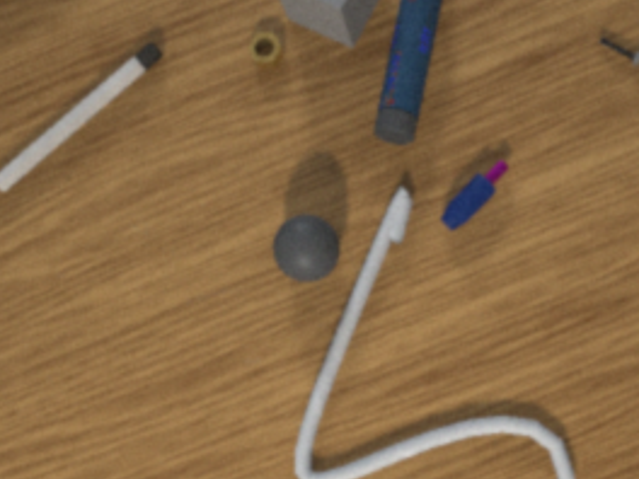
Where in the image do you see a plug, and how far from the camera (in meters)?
(473, 197), 0.336 meters

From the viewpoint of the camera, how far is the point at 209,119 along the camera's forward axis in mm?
378

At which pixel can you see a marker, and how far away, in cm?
[412,47], 35.0 cm

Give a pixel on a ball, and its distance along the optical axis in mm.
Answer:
(306, 247), 327 mm

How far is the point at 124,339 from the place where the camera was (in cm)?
36.1

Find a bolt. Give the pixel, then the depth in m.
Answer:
[623,52], 0.346 m

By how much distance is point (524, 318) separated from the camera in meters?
0.330

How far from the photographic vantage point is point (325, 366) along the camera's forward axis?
33.4 centimetres

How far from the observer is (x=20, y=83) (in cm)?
40.0

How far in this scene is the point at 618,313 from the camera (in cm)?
32.3

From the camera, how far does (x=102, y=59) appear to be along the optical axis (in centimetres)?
39.5

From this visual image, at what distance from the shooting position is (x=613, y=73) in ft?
1.143
